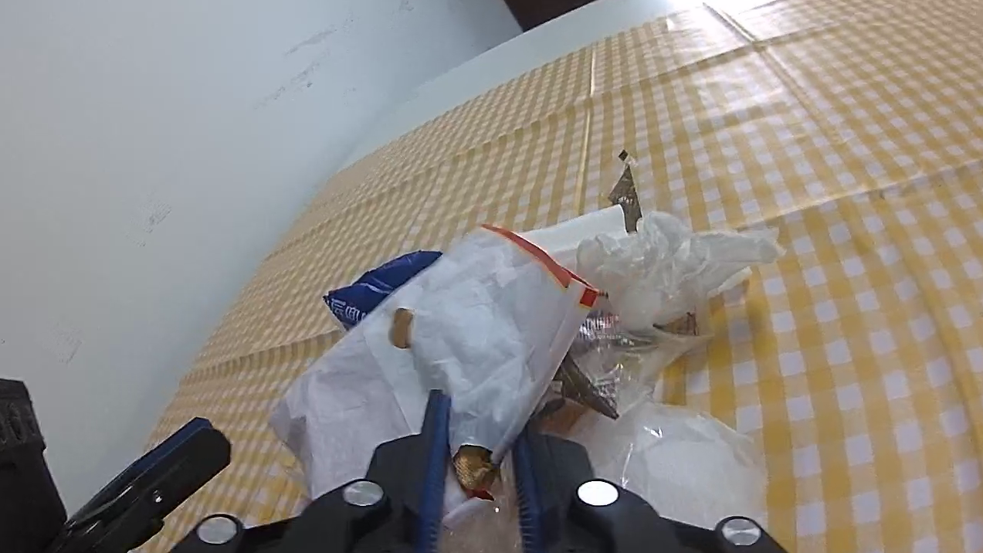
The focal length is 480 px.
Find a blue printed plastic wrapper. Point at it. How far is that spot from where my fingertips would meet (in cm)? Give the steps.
Where the fingertips would meet: pixel (479, 422), depth ≈ 12.9 cm
Blue printed plastic wrapper: pixel (354, 301), depth ≈ 26.3 cm
Forward = object depth - fingertip depth = 26.3 - 12.9 = 13.4 cm
Right of the fingertips ≈ -7.0 cm
Down from the fingertips ≈ -3.1 cm
Straight-line distance = sqrt(forward^2 + right^2 + down^2) = sqrt(13.4^2 + (-7.0)^2 + (-3.1)^2) = 15.4 cm
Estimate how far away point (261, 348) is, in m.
0.476
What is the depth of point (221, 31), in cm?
78.9
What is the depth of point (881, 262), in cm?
15.8
